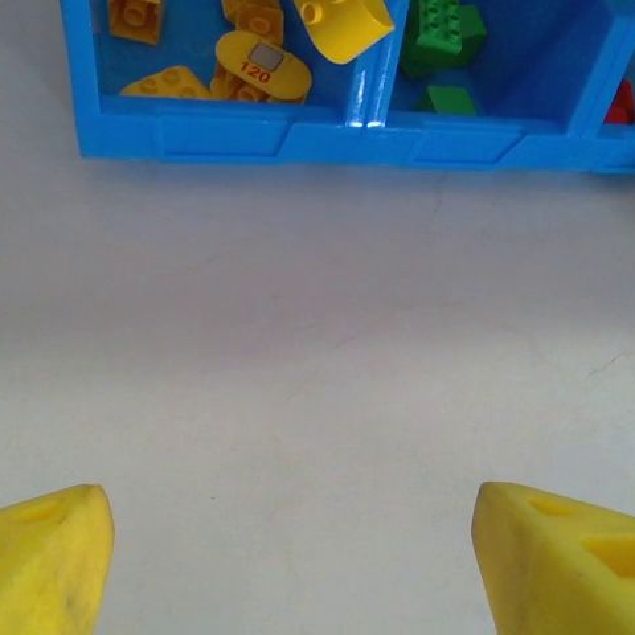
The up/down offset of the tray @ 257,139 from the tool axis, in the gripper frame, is 36 mm up.
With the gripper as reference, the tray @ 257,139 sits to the left.
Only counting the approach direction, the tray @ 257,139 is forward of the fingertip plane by 227 mm.
